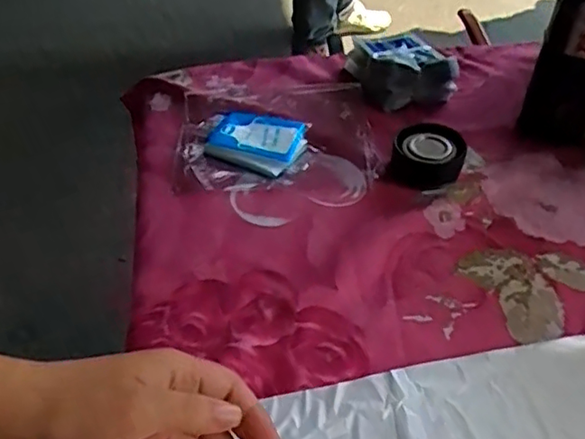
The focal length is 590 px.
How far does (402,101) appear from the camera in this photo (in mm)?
638

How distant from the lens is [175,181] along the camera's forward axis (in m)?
0.572

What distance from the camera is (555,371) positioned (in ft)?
1.357

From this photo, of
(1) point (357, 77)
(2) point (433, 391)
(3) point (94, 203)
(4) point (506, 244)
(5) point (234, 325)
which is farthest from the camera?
(3) point (94, 203)

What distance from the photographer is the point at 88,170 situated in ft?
5.435

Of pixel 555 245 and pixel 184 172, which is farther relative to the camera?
pixel 184 172

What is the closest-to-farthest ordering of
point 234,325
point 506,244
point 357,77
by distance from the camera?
point 234,325
point 506,244
point 357,77

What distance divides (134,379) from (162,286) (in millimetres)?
204

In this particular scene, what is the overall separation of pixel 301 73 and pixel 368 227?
10.04 inches

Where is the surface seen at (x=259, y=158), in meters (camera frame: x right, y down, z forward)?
(-0.032, -0.060, 0.579)

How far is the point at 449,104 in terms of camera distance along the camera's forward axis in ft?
2.156

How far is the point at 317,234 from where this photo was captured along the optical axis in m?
0.517

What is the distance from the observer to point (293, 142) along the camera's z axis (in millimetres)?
593

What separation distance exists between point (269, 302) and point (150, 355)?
0.567 ft

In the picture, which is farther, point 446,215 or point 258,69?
point 258,69

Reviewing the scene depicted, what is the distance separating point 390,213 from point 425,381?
16.8 cm

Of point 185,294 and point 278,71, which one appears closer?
point 185,294

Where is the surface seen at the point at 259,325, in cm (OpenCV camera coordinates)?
(-2.5, 8.1, 44.9)

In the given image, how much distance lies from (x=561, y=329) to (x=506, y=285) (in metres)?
0.051

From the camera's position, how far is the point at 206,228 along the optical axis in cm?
52.5

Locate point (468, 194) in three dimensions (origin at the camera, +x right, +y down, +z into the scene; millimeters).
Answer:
(160, -23, 545)

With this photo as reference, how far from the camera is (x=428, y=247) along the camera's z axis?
50.6 centimetres

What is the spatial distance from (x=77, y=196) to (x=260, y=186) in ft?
3.999
